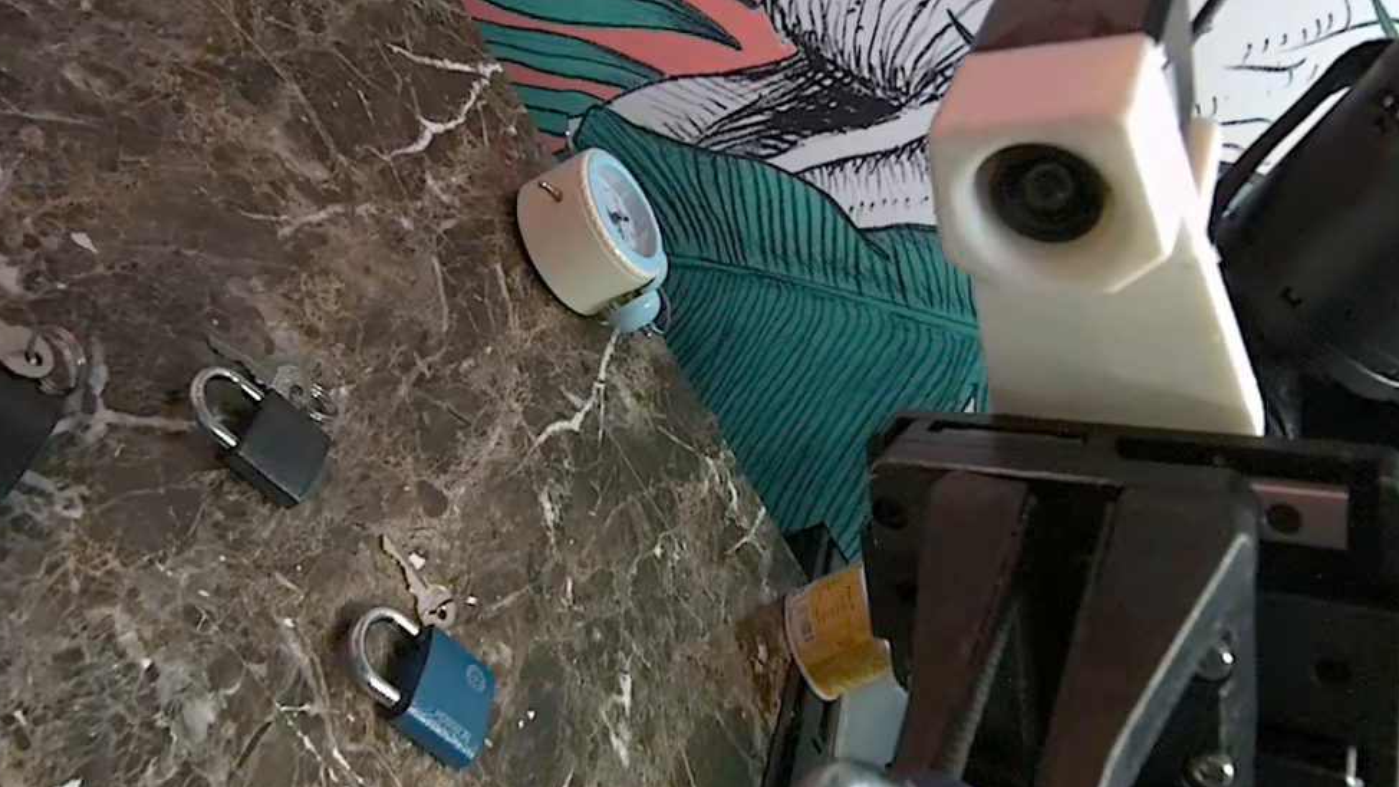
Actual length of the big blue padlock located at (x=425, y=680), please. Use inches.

Roughly 2.4 inches.

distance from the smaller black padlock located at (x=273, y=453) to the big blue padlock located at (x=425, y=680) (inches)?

Roughly 3.7 inches.

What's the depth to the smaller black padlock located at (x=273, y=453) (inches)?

Roughly 13.3 inches.

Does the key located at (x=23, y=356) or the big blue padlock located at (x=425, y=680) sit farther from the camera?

The big blue padlock.

